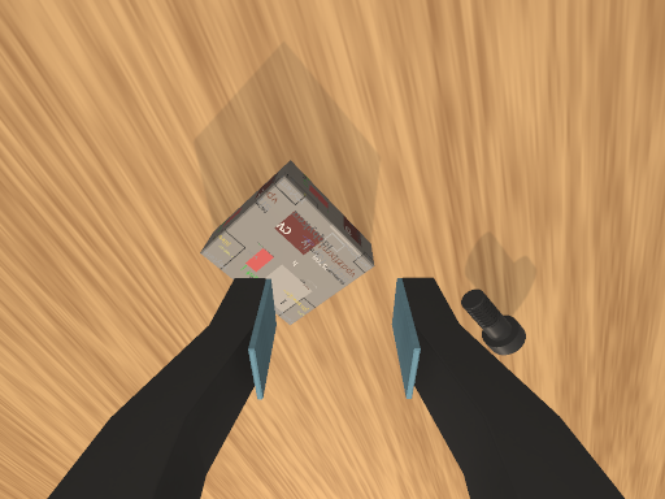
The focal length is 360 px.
The bolt at (494, 324) vs the box at (291, 243), which is nearer the lens?
Answer: The box
How much distance separates the camera from the surface at (634, 329)?
Answer: Approx. 25.1 cm
Checking: how far is the surface at (520, 237) from my camera right now?
Answer: Approx. 21.6 cm
Is it the case that the surface at (182, 192) lies farther from the camera than the surface at (312, 18)?
Answer: Yes
Seen from the camera, which is farther off, the surface at (79, 12) or the surface at (611, 354)?
Answer: The surface at (611, 354)
I'd like the distance from the camera to the surface at (208, 61).
Answer: Approx. 17.1 cm
What is the direct line distance between the box at (291, 243) and the bolt at (494, 324)?
Answer: Approx. 13.5 cm
Find the real distance, not the image one, between the surface at (520, 237) and the surface at (182, 192).
Answer: Approx. 19.8 cm
